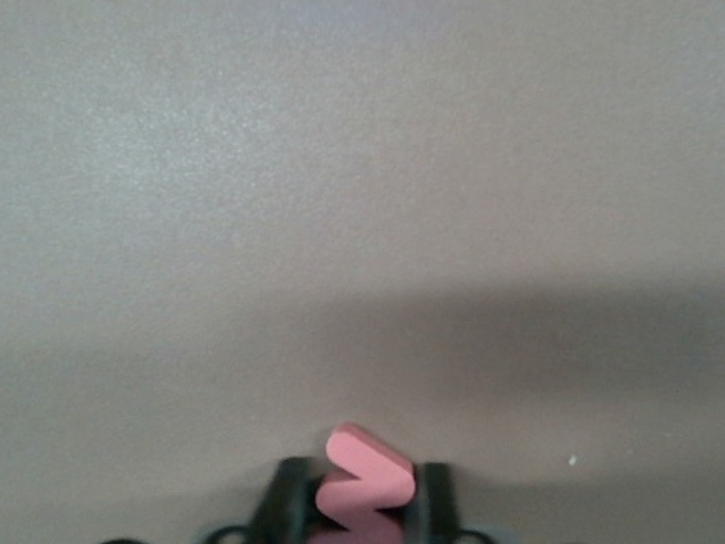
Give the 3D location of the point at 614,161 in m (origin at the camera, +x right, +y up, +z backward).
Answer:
(0.063, 0.028, -0.145)

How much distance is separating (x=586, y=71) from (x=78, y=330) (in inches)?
5.79

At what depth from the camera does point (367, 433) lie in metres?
0.155

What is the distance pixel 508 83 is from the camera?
146 millimetres

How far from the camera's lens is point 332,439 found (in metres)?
0.150

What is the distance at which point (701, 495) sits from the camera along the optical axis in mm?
148

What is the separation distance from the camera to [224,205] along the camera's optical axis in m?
0.155

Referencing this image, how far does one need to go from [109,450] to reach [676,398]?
151mm

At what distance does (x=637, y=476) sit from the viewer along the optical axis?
0.489 ft

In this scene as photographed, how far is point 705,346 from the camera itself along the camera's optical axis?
14.5 cm

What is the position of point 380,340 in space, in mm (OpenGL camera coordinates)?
(5, -18, -153)

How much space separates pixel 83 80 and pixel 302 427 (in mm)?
106

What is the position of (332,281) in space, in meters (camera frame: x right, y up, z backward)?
(-0.007, -0.003, -0.154)

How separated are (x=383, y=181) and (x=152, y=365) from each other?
0.255 ft

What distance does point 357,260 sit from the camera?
153mm

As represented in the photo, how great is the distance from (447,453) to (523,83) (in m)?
0.097

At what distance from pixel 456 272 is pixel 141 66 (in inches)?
3.78

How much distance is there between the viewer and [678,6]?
0.462 feet
